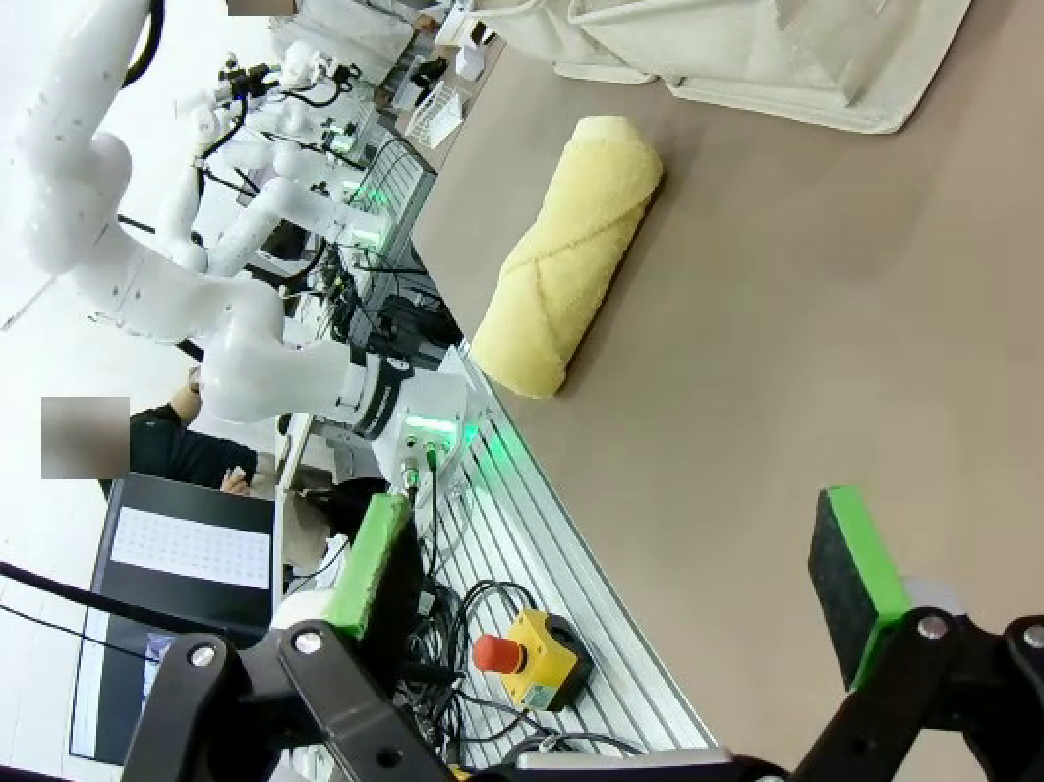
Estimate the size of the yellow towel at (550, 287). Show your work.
True size ≈ 21.7 cm
Endpoints: (503, 383), (630, 124)
Size in the image = √((630 − 503)² + (383 − 124)²) = 288 px
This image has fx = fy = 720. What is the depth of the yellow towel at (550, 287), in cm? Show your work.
Distance = focal length × true size / size in the image = 720 × 21.7 / 288 = 54.2 cm
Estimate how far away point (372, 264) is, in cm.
196.6
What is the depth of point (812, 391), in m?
0.364
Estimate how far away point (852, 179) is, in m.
0.392
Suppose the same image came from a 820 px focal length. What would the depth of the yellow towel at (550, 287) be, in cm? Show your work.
Distance = focal length × true size / size in the image = 820 × 21.7 / 288 = 61.8 cm
